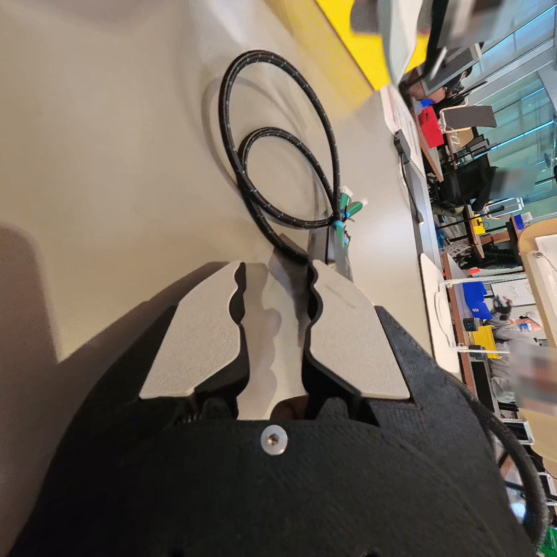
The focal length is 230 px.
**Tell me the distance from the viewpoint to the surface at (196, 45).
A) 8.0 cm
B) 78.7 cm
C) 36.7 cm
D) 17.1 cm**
D

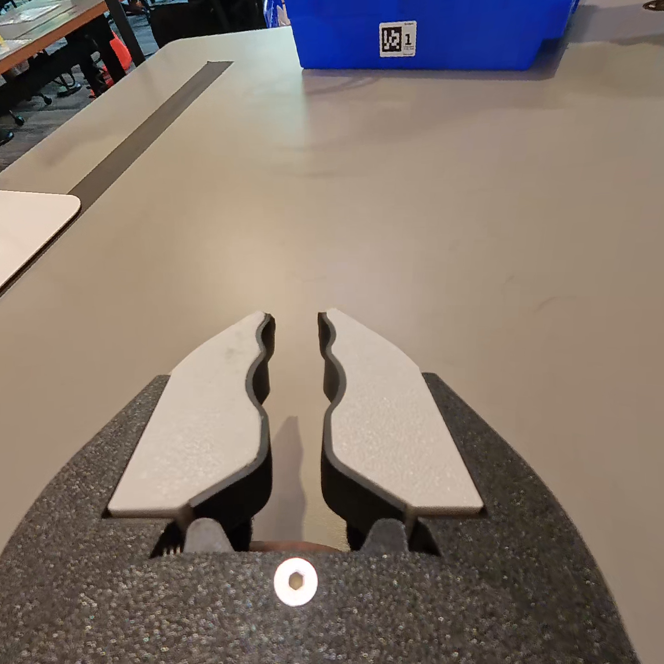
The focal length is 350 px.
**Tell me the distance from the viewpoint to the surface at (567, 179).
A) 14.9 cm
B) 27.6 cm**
B

